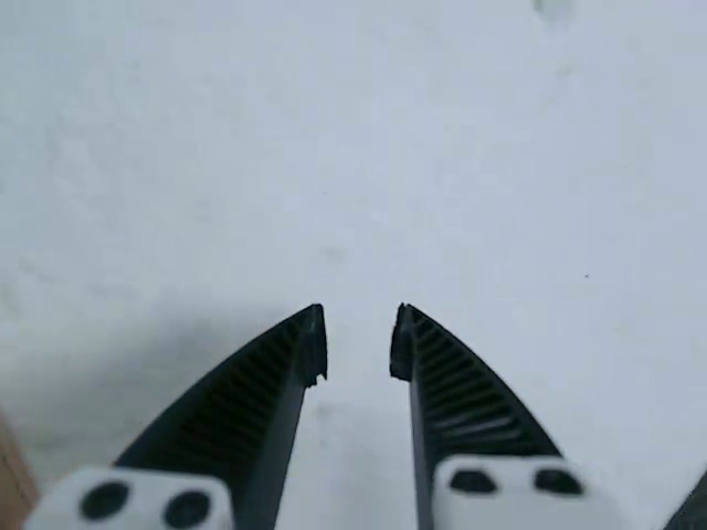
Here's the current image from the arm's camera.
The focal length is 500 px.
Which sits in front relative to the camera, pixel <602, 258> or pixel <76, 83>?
pixel <76, 83>
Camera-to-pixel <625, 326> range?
0.196 m
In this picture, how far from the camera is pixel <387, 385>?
0.173 m
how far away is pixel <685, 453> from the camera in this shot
0.196 m
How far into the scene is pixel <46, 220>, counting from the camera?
0.154 m
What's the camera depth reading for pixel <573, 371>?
0.189 m
